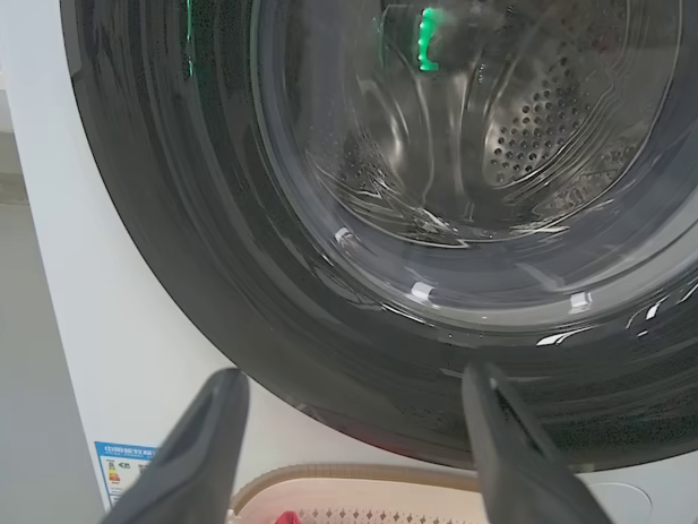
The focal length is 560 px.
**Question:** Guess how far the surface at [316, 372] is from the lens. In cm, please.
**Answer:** 38.9 cm.

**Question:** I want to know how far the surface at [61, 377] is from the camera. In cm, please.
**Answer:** 71.3 cm.

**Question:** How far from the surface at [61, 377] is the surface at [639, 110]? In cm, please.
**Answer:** 69.9 cm.

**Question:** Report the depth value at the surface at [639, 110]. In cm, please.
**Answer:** 35.6 cm.

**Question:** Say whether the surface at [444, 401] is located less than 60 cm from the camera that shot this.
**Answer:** Yes.

